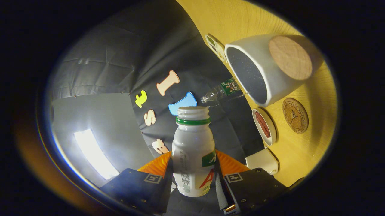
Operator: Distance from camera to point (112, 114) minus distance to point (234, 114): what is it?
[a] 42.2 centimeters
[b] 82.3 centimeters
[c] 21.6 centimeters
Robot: [a] 42.2 centimeters
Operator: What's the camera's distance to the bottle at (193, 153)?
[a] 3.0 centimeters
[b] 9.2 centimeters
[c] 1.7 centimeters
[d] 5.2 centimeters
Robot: [b] 9.2 centimeters
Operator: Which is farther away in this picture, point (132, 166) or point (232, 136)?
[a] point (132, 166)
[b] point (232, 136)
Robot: [a] point (132, 166)
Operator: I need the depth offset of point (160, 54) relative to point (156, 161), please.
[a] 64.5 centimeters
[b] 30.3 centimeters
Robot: [a] 64.5 centimeters
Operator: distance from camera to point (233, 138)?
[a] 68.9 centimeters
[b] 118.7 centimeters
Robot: [a] 68.9 centimeters
